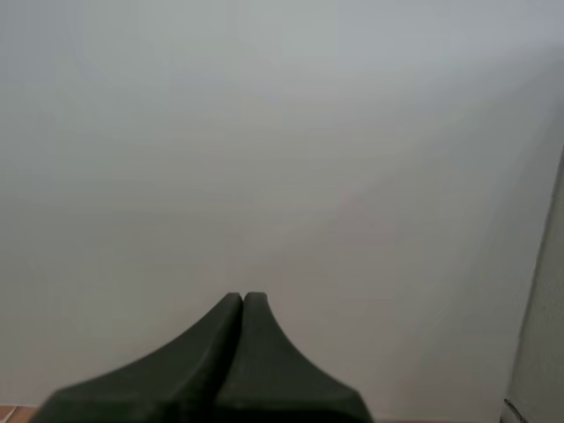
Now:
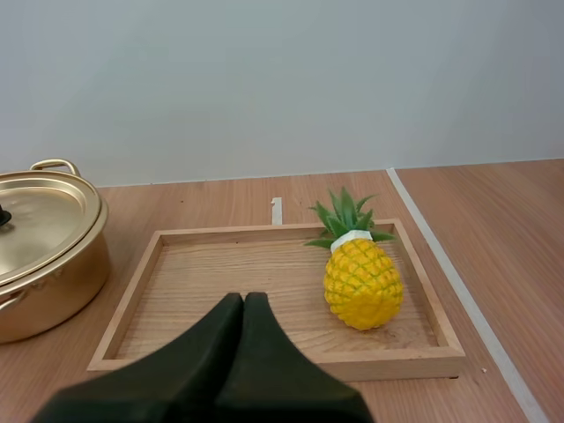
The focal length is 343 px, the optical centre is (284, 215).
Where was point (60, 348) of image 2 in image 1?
out of view
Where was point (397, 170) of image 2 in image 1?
out of view
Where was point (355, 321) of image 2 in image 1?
out of view
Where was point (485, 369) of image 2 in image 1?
out of view
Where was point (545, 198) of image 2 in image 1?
out of view
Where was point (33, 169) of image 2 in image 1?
out of view
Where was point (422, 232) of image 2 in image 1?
out of view
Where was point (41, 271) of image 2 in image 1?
out of view
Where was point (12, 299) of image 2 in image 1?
out of view
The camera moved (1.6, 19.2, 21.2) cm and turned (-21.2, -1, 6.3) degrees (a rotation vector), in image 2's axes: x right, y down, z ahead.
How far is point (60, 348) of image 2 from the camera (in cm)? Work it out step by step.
In image 1: out of view, so can't triangulate
Depth ≈ 28.0 cm
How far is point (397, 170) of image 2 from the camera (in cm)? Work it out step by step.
In image 1: out of view, so can't triangulate
Depth ≈ 49.2 cm
